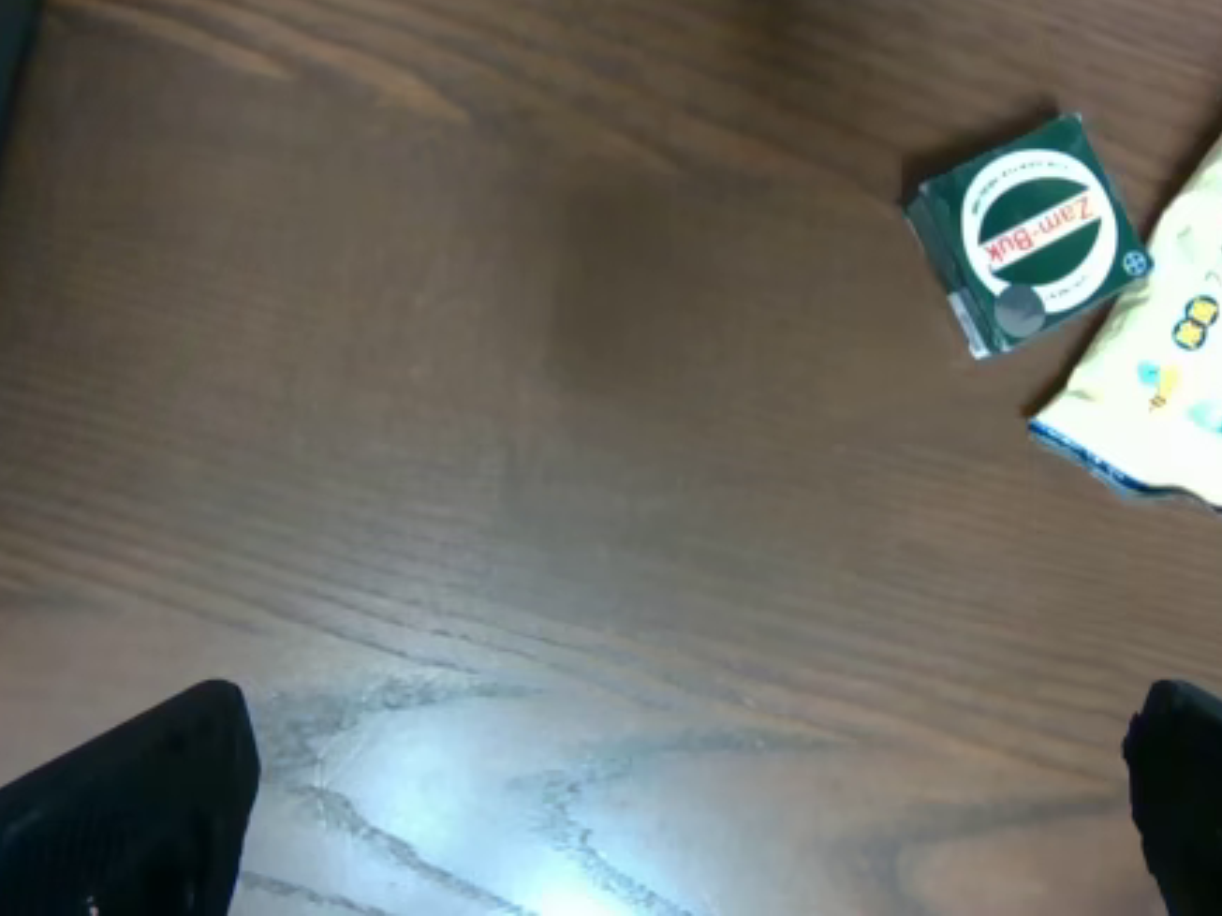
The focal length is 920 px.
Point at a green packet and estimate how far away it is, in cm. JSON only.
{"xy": [1023, 226], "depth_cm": 30.6}
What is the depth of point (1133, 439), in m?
0.307
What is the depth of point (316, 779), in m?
0.293
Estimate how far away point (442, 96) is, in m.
0.311
